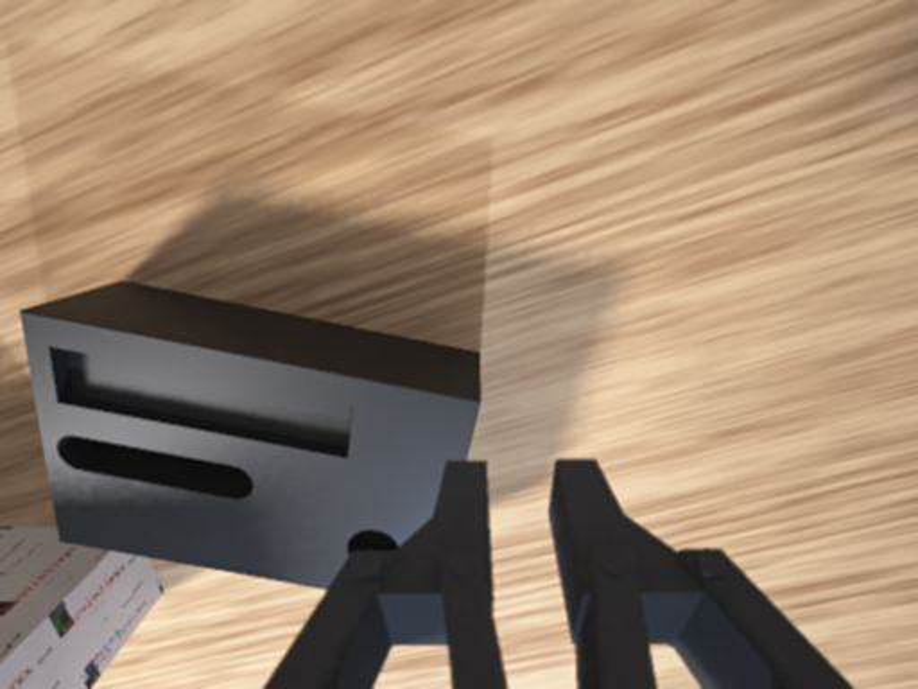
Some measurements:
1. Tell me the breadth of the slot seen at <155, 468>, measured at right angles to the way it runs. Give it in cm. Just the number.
1.7
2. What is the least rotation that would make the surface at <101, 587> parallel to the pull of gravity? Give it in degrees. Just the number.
0
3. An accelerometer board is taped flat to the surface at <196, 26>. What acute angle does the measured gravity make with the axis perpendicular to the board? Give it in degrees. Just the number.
0
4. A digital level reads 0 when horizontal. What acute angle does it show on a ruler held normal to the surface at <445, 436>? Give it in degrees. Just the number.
90
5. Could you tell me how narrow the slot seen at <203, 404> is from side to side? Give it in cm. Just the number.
2.4
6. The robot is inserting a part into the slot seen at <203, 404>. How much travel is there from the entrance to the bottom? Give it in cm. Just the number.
0.7
